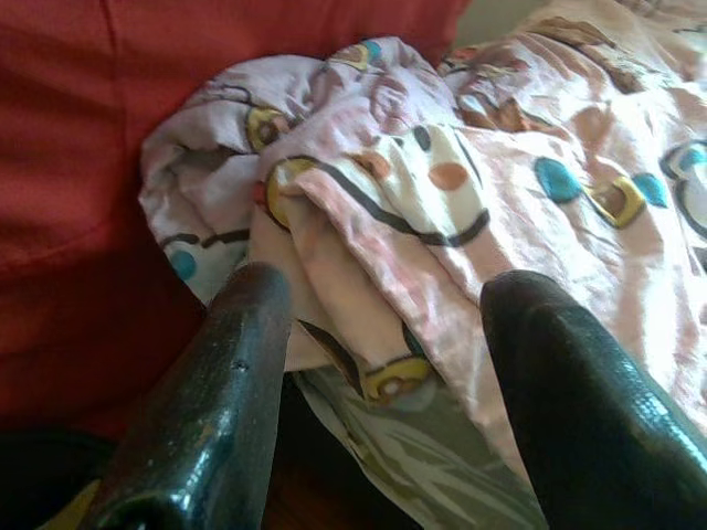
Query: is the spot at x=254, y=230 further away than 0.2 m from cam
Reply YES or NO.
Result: YES
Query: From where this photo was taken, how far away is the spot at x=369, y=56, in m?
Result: 0.557
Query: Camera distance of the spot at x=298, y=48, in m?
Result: 0.512
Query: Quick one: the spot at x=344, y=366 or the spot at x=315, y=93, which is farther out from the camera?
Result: spot at x=315, y=93
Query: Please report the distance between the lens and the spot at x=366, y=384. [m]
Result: 0.346
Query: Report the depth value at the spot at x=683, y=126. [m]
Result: 0.539
